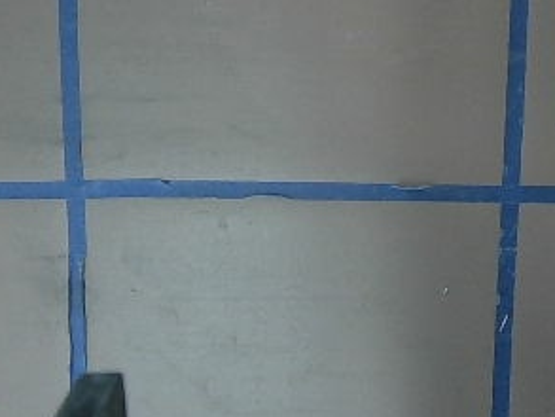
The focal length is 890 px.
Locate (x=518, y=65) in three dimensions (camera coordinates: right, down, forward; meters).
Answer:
(0.128, -0.076, 0.461)

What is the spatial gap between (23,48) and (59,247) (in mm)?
110

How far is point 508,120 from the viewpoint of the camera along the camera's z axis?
46.7cm

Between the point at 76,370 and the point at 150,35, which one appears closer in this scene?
the point at 150,35

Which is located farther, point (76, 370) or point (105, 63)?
point (76, 370)

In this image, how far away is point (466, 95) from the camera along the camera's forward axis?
1.529 feet

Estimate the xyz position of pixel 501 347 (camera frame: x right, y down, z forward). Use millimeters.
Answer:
(124, 77, 490)

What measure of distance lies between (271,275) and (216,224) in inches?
1.63

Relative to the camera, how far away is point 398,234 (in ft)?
1.584

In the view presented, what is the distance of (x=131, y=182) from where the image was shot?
0.489 m

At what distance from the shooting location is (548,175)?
18.53 inches

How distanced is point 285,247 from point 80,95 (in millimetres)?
138

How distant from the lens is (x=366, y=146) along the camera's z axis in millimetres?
475

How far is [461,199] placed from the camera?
1.564 feet

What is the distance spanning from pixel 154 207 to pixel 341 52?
13.3 cm

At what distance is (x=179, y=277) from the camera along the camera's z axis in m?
0.497

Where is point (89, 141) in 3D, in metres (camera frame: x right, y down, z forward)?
(-0.101, -0.037, 0.486)

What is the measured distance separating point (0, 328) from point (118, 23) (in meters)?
0.183

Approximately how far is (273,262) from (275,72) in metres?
0.104

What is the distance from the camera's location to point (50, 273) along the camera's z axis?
1.646 ft
